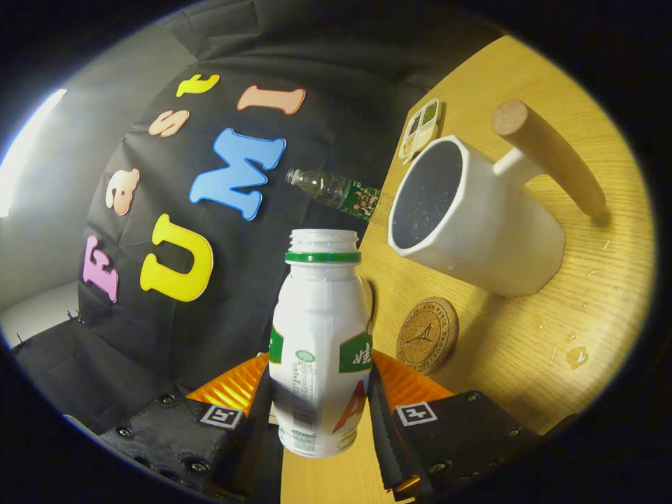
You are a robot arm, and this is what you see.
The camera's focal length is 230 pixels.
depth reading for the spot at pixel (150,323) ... 26.8 in
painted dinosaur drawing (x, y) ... no painted dinosaur drawing in view
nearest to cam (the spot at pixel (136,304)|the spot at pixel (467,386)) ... the spot at pixel (467,386)
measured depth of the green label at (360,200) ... 12.8 in
